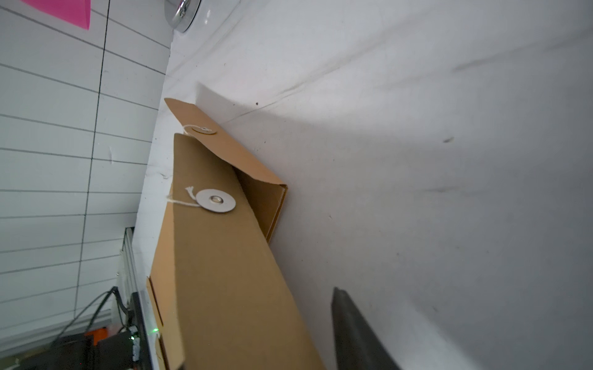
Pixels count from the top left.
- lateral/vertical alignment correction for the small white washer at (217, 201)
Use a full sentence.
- The horizontal and vertical correction to target the small white washer at (217, 201) is 4.8cm left and 1.7cm up.
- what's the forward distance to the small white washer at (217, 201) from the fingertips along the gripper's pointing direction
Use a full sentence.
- Along where the gripper points, the separation between its tips and the small white washer at (217, 201) is 5.7cm.
